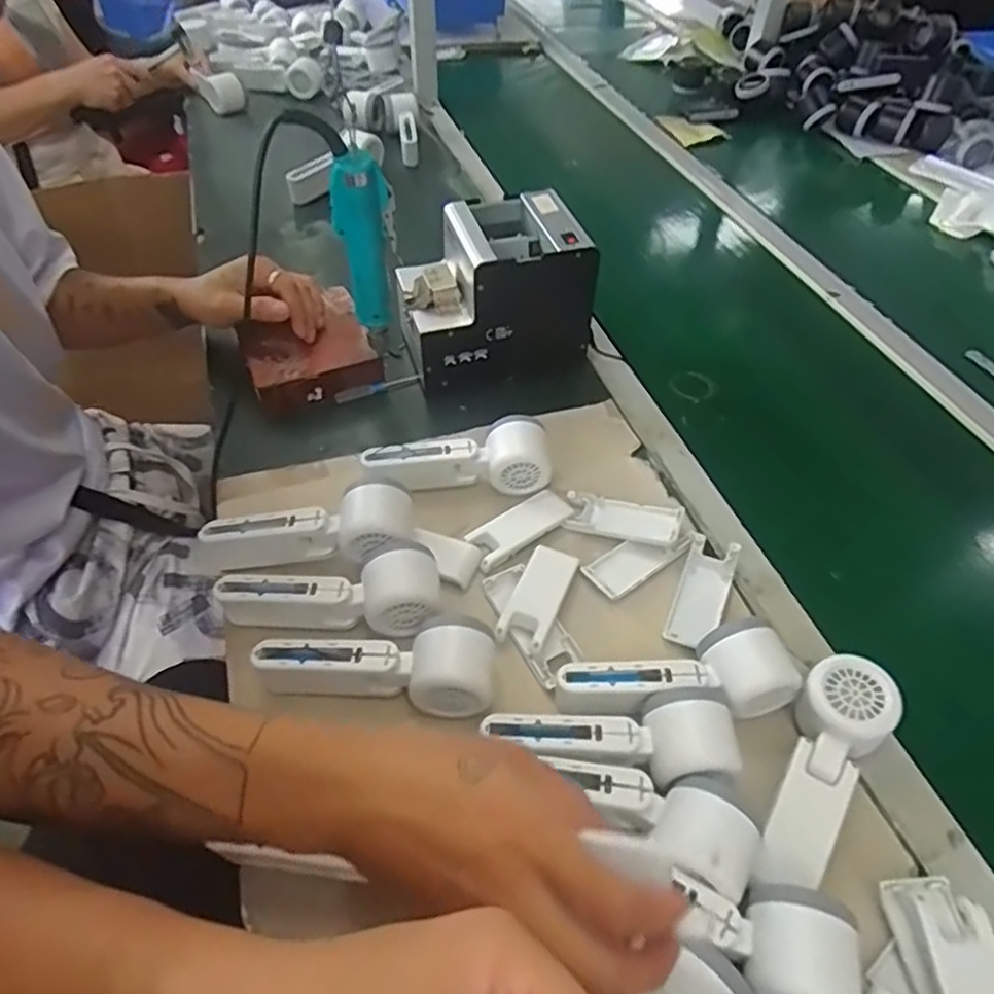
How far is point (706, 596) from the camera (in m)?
0.56
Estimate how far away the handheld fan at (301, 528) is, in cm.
55.3
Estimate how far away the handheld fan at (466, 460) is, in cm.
63.4
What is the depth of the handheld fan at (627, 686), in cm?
48.9
